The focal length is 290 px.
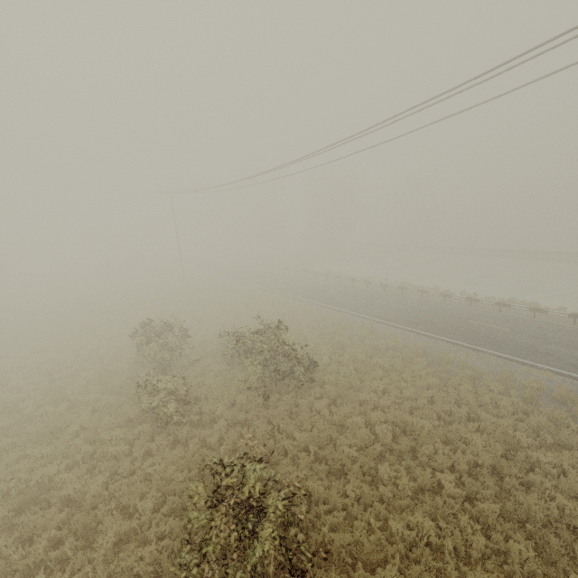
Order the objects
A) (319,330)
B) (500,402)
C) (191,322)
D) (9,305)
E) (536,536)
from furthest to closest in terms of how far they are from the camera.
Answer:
1. (9,305)
2. (191,322)
3. (319,330)
4. (500,402)
5. (536,536)

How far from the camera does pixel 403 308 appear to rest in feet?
75.8

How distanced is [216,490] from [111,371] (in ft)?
44.7

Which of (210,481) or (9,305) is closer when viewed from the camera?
(210,481)

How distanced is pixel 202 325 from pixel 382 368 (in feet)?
44.3

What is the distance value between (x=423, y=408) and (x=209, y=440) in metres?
8.46

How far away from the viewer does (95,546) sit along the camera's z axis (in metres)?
7.14

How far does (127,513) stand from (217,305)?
66.2 feet

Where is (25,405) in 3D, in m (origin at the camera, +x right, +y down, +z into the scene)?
(-11.98, 5.28, 13.15)

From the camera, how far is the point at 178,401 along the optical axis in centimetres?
1202

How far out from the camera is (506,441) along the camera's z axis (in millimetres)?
9609

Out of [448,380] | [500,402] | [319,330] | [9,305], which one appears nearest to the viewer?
[500,402]

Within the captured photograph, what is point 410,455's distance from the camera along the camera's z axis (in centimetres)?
955

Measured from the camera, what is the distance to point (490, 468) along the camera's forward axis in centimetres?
885

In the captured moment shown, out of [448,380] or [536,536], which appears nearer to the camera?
[536,536]

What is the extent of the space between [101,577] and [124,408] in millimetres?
6719

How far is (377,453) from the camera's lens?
31.9 feet

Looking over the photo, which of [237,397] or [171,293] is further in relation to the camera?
[171,293]

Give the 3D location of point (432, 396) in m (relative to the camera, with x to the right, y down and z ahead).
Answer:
(6.30, 4.75, 12.71)

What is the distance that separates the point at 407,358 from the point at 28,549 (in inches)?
623

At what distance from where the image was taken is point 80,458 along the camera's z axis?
10023 mm
